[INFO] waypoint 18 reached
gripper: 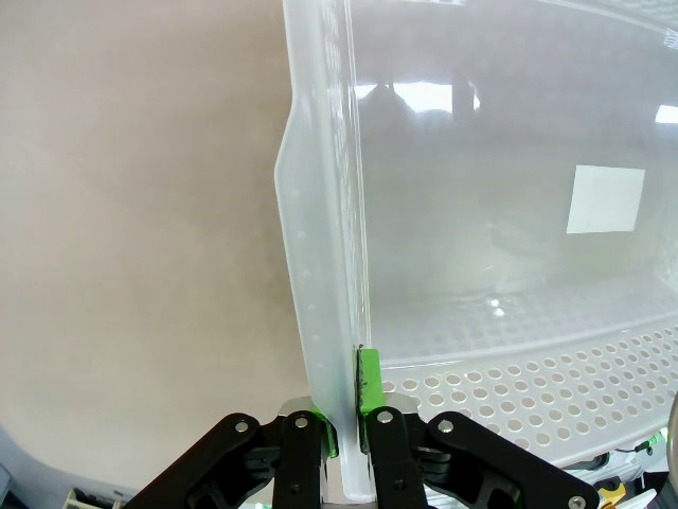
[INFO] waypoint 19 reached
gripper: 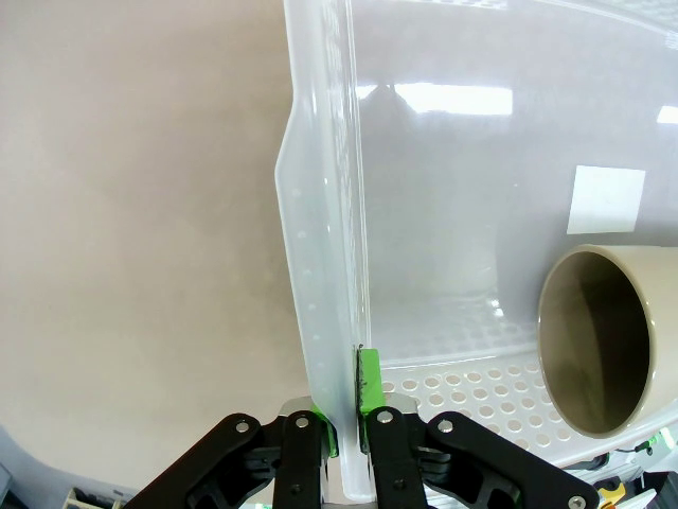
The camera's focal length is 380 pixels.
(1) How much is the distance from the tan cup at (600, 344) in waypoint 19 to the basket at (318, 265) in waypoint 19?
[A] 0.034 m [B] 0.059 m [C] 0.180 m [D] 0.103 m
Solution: [C]
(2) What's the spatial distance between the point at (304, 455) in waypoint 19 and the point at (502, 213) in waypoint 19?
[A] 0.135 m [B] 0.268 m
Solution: [A]
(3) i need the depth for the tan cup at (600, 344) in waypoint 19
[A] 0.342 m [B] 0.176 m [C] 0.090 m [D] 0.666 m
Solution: [B]
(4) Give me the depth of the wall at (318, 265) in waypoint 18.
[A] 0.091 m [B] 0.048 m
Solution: [A]
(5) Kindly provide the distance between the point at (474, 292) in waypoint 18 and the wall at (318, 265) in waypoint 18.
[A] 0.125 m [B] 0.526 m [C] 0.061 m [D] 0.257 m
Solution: [A]
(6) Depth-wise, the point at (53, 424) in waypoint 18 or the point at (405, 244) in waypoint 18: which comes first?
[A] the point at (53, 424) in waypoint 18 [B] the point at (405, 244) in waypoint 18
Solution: [B]
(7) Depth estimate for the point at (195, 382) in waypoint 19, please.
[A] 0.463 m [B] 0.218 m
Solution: [B]
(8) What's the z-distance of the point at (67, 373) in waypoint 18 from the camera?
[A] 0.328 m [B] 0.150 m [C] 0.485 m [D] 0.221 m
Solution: [D]
